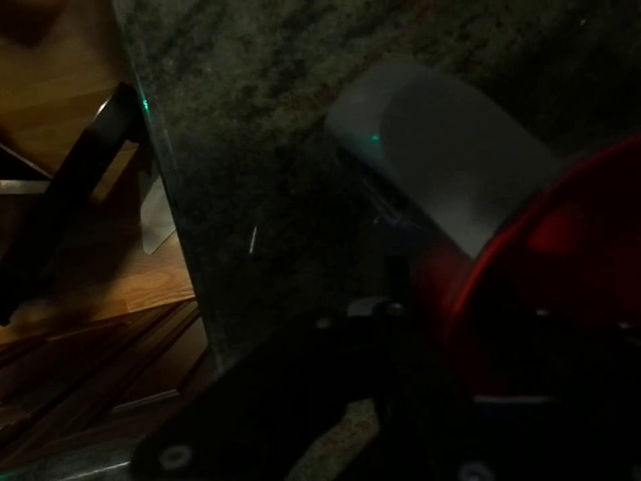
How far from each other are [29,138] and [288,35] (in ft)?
3.755

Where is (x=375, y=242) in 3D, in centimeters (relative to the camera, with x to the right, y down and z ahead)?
(4.3, 0.1, 37.6)

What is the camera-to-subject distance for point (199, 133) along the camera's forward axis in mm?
365

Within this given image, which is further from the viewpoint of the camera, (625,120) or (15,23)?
(15,23)

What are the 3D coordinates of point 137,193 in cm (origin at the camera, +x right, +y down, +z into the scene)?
(-46.7, -12.0, 128.8)

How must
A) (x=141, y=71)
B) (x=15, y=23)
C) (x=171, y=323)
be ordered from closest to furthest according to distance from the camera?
(x=141, y=71)
(x=171, y=323)
(x=15, y=23)

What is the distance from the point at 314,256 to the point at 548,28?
0.252 m

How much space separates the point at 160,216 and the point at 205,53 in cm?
100.0

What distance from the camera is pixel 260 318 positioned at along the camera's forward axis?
14.97 inches

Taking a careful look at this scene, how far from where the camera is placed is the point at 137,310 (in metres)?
1.310

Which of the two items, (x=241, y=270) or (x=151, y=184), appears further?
(x=151, y=184)

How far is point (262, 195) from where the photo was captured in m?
0.371

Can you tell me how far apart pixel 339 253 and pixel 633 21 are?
0.966 ft

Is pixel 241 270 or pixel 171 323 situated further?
pixel 171 323

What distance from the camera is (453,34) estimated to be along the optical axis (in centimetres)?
36.6

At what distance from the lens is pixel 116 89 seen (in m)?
1.163

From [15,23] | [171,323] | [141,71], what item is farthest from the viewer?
[15,23]

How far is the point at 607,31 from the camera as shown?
0.371 m

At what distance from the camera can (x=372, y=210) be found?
1.226 ft

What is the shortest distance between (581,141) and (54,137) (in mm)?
1253

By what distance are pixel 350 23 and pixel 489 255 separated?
0.956ft

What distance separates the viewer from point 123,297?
132.0 cm

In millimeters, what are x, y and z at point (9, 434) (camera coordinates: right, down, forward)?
(-323, 203, 534)
